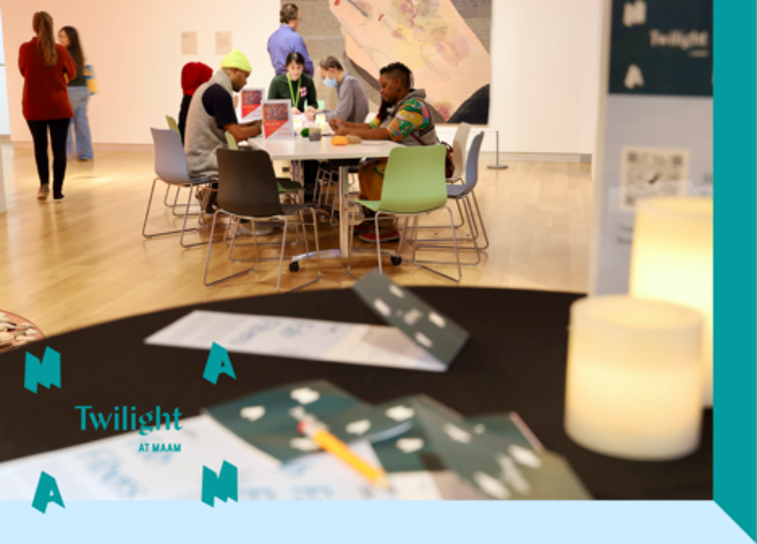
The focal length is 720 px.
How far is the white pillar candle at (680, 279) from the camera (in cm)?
74.3
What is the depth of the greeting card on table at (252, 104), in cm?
571.9
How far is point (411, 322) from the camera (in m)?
0.958
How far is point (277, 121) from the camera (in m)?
5.207
